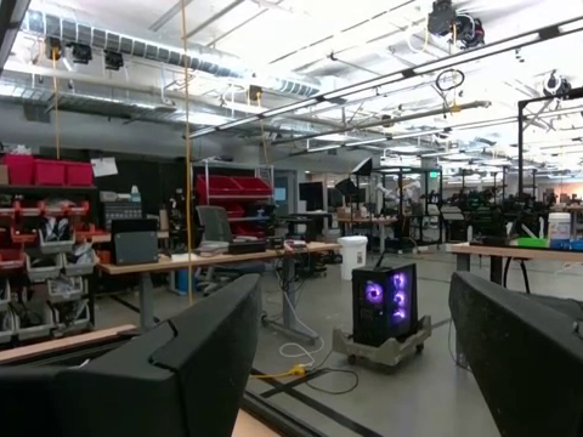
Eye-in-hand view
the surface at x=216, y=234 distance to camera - 2.97 meters.
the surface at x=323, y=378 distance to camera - 2.18 meters.
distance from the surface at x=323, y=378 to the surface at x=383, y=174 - 3.08 meters.
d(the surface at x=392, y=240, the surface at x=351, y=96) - 1.82 meters.
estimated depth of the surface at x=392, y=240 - 4.69 meters.
